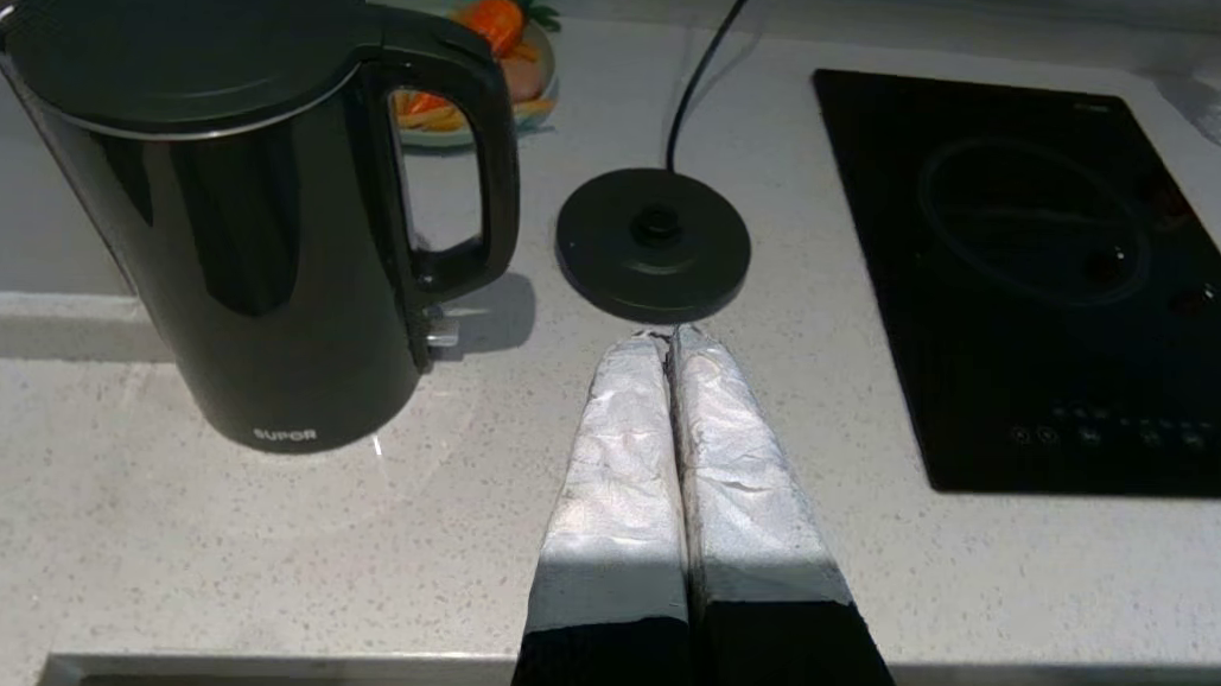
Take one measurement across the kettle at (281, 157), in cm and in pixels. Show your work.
Real size: about 18.3 cm
Edge pixels: (115, 258), (480, 38)
Size in pixels = sqrt((480 - 115)^2 + (258 - 38)^2) = 426 px
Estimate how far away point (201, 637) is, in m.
0.379
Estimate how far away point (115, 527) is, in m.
0.405
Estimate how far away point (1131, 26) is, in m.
0.751
